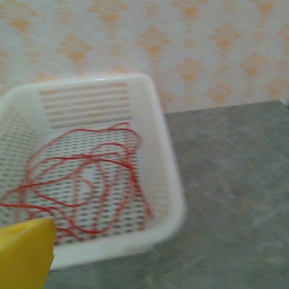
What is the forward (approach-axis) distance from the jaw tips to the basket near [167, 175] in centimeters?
15.9
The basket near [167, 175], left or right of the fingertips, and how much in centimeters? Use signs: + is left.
1.0
